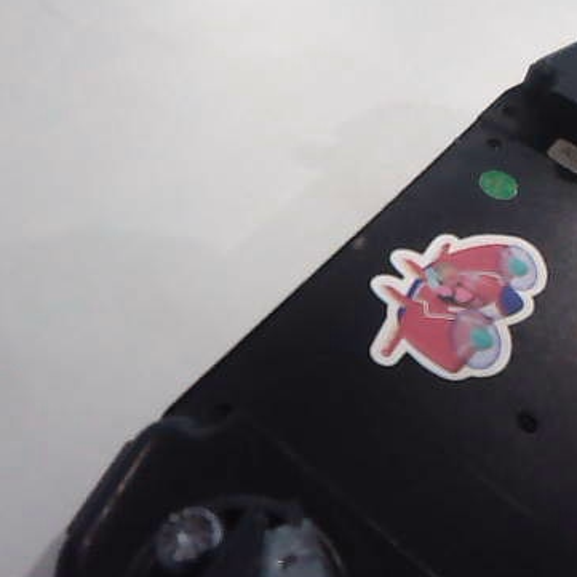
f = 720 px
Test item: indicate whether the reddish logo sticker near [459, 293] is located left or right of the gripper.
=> Right!
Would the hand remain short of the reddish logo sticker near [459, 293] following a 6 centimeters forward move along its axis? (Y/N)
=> Y
